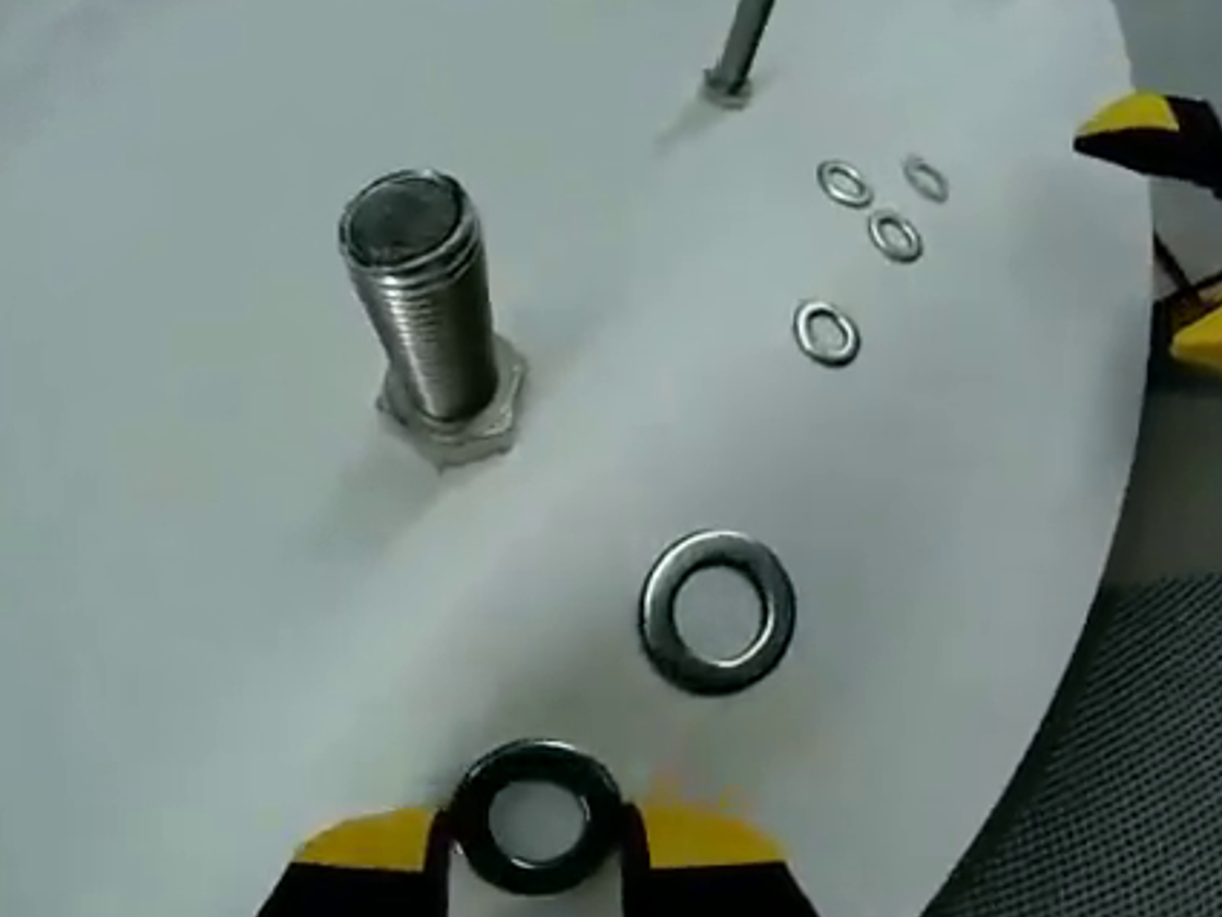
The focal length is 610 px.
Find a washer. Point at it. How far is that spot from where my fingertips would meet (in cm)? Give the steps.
Where the fingertips would meet: at (513, 775), depth ≈ 12.4 cm
Washer: at (697, 553), depth ≈ 13.3 cm
Forward = object depth − fingertip depth = 13.3 − 12.4 = 0.9 cm
Right of the fingertips ≈ 4.1 cm
Down from the fingertips ≈ -4.8 cm
Distance = √(forward² + right² + down²) = √(0.9² + 4.1² + (-4.8)²) = 6.4 cm
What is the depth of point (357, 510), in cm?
13.4
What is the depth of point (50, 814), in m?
0.122
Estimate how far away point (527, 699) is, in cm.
12.8
